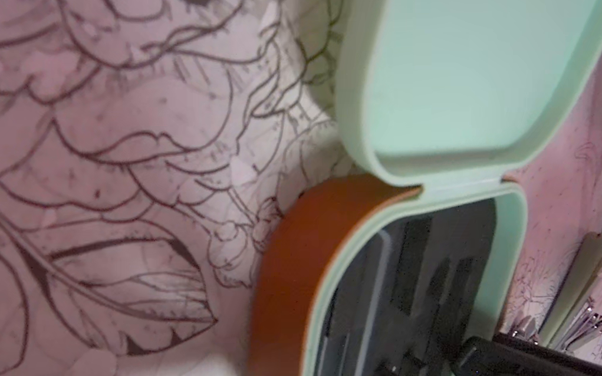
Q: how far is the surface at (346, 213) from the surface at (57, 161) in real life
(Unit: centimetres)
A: Straight line: 6.3 centimetres.
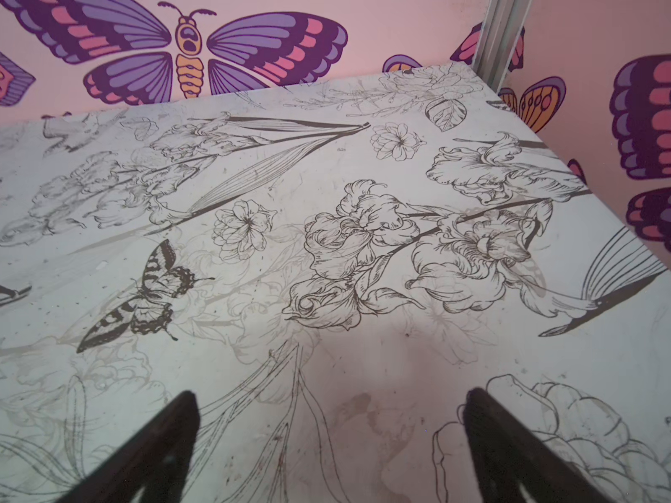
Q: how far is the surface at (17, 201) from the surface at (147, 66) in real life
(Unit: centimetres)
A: Straight line: 20.9 centimetres.
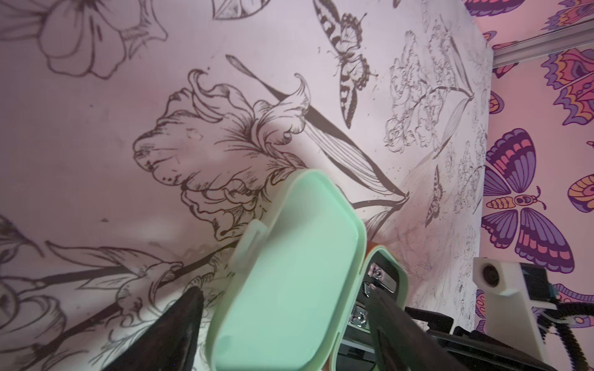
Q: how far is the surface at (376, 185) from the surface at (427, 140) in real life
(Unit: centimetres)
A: Straight line: 14.1 centimetres.
